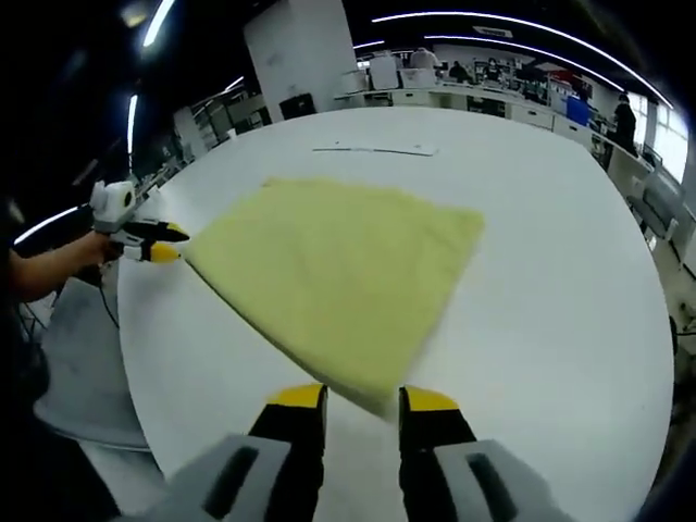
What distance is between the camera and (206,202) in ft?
1.442

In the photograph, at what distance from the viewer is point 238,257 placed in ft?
0.825

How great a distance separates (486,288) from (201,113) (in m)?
6.615

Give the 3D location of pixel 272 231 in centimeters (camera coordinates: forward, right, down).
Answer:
(26.6, -10.7, -5.9)

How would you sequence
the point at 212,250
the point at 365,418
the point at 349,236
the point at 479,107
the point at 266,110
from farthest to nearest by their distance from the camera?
the point at 479,107 > the point at 266,110 > the point at 212,250 > the point at 349,236 > the point at 365,418

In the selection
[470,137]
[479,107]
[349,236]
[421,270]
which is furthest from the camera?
[479,107]

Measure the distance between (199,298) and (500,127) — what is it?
30.42 inches

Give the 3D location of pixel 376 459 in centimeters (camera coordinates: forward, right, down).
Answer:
(10.7, 1.1, 10.9)

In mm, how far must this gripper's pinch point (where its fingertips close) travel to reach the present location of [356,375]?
23

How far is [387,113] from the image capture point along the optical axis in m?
0.655

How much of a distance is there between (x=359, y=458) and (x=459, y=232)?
0.209 metres

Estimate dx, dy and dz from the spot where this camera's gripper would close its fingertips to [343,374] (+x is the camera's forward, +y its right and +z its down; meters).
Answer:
(0.018, -0.022, 0.010)

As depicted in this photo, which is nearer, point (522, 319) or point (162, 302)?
point (522, 319)

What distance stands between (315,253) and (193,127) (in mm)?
6369

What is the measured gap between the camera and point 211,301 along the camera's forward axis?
0.217 meters

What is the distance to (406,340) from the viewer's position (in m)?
0.154

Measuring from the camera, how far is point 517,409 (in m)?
0.105

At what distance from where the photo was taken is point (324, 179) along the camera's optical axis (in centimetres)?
33.5

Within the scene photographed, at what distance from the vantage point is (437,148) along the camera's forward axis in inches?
14.40

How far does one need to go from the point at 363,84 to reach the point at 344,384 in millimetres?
2829

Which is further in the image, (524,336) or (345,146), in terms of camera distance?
(345,146)

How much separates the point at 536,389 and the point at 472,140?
47.8cm

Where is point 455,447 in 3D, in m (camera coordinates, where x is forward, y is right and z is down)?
(0.055, 0.031, 0.055)

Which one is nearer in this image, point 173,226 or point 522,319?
point 522,319

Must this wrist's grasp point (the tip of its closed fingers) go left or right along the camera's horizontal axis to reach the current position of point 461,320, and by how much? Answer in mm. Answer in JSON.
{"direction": "right", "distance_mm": 65}

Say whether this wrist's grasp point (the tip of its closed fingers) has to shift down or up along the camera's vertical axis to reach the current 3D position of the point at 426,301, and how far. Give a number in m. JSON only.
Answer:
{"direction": "up", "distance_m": 0.038}

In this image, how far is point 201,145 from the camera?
392.5 cm
